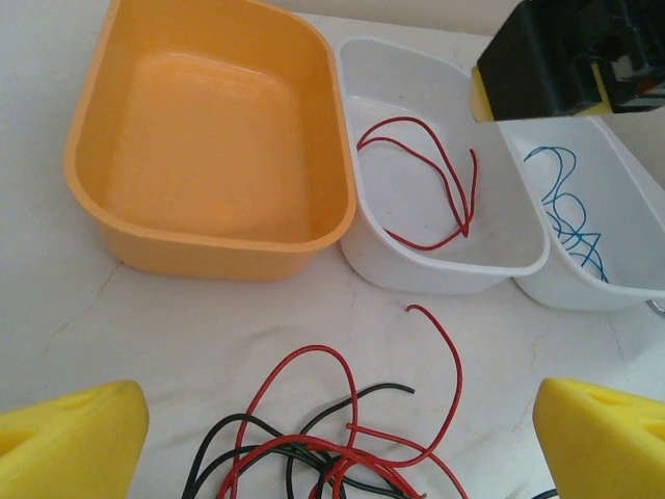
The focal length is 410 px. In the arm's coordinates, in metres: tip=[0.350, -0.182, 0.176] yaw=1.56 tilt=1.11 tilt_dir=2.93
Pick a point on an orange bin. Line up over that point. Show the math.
Orange bin: at (209, 156)
Spot straight below the gripper: (236, 475)
Offset right in the image ≈ -0.048 m
Offset up in the image ≈ 0.217 m
Image right, in the arm's axes = (cos(yaw), sin(yaw)) = (cos(1.56), sin(1.56)) = (0.011, 1.000)
Image up, in the arm's axes = (-sin(yaw), cos(yaw)) = (-1.000, 0.011)
Move = offset right × image right + offset up × image up = -0.048 × (0.011, 1.000) + 0.217 × (-1.000, 0.011) = (-0.218, -0.046) m
New position = tip + move = (0.350, -0.182) + (-0.218, -0.046) = (0.132, -0.228) m
Distance to move = √((-0.218)² + (-0.046)²) = 0.223 m
Lined up already (within 0.02 m)? 0.223 ≥ 0.02, so no
